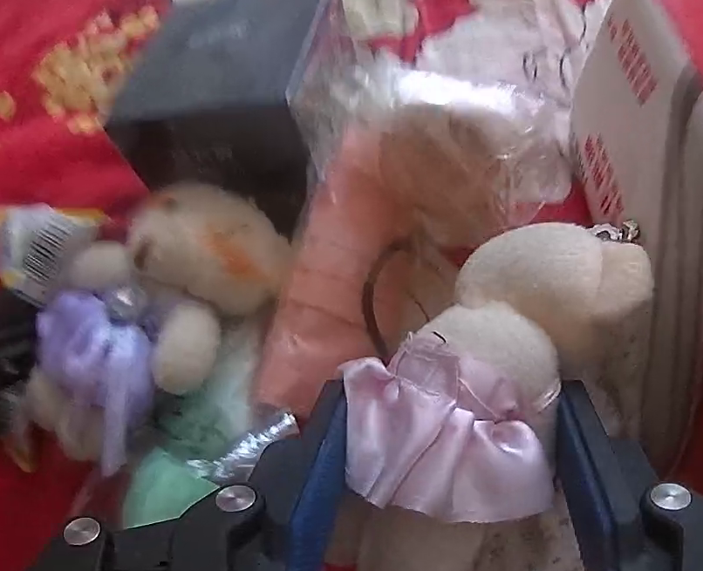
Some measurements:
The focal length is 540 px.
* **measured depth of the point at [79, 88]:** 26.7 cm
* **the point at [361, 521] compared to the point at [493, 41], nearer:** the point at [361, 521]
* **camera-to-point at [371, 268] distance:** 16.8 cm
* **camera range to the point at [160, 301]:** 15.4 cm
